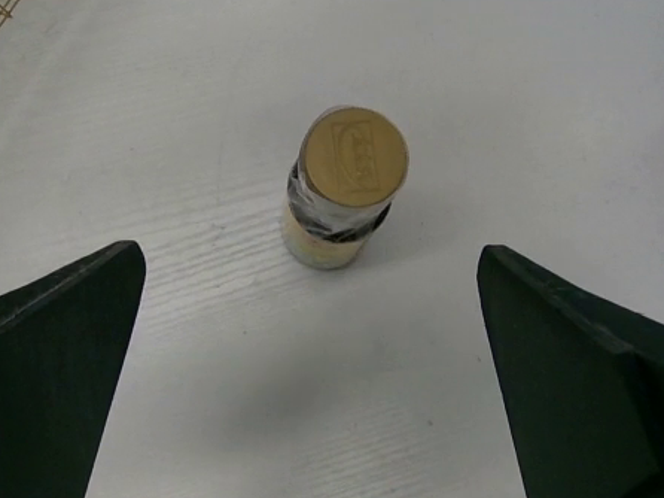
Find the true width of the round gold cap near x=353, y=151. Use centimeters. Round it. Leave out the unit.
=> 3
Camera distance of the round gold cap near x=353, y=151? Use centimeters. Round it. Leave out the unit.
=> 15
